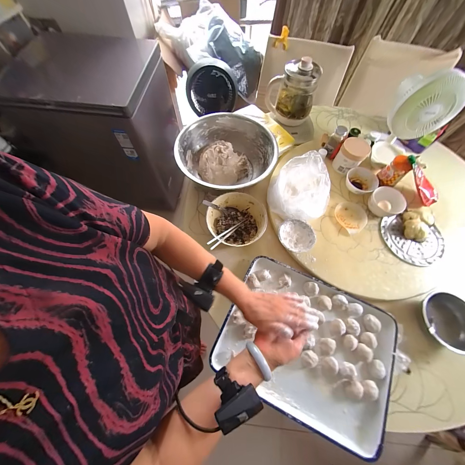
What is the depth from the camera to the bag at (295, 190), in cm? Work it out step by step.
Edge pixels: (307, 152), (307, 221)
Physical size across the view ~ 23.8 cm
Size in pixels = 221 - 152 = 69 px
Focal length ~ 200 px
Depth = focal length * physical size / size in pixels = 200 * 23.8 / 69 = 69.0 cm
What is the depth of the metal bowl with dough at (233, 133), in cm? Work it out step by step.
Edge pixels: (174, 151), (278, 151)
Physical size across the view ~ 41.9 cm
Size in pixels = 278 - 174 = 104 px
Depth = focal length * physical size / size in pixels = 200 * 41.9 / 104 = 80.6 cm
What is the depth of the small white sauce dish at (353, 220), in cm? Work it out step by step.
Edge pixels: (334, 216), (367, 216)
Physical size across the view ~ 12.0 cm
Size in pixels = 367 - 334 = 33 px
Depth = focal length * physical size / size in pixels = 200 * 12.0 / 33 = 72.7 cm
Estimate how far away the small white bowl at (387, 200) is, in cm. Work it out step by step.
Edge pixels: (367, 202), (406, 202)
Physical size across the view ~ 13.9 cm
Size in pixels = 406 - 367 = 39 px
Depth = focal length * physical size / size in pixels = 200 * 13.9 / 39 = 71.3 cm
